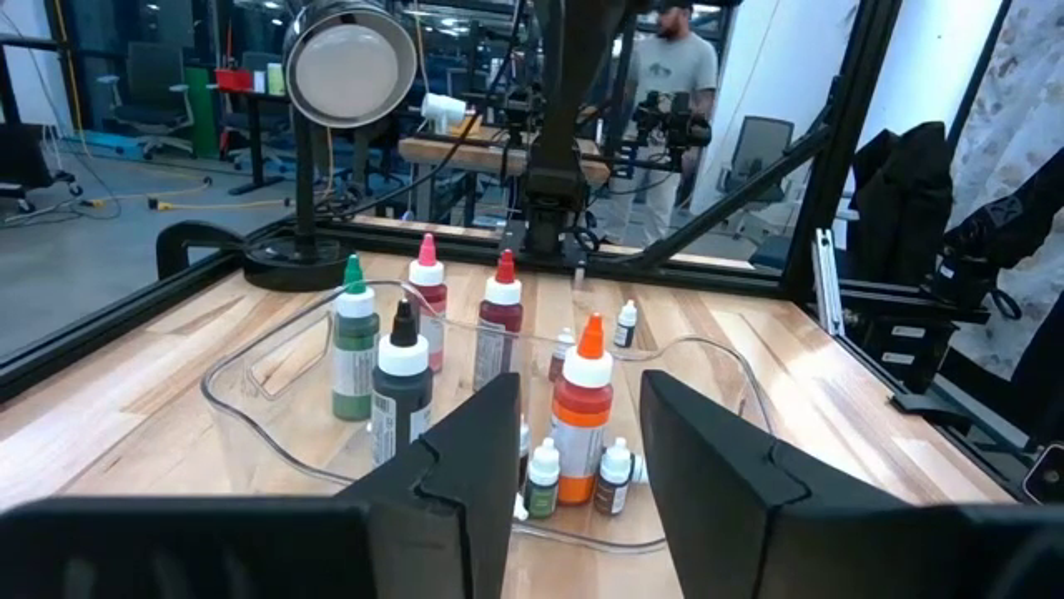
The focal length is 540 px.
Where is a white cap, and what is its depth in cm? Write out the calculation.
Pixel: (544, 465)
Endpoints: (543, 441), (543, 485)
Span in the image = 485 - 441 = 44 px
Real span ≈ 2.5 cm
Distance from the camera = focal length · real span / span in the image = 540 · 2.5 / 44 = 30.7 cm
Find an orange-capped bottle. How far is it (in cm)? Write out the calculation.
Pixel: (582, 405)
Endpoints: (569, 505), (593, 315)
Span in the image = √((593 - 569)² + (505 - 315)²) = 192 px
Real span ≈ 12.1 cm
Distance from the camera = focal length · real span / span in the image = 540 · 12.1 / 192 = 34.0 cm
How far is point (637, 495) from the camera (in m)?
0.356
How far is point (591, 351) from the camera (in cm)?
31.0
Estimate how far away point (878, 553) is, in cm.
4.3
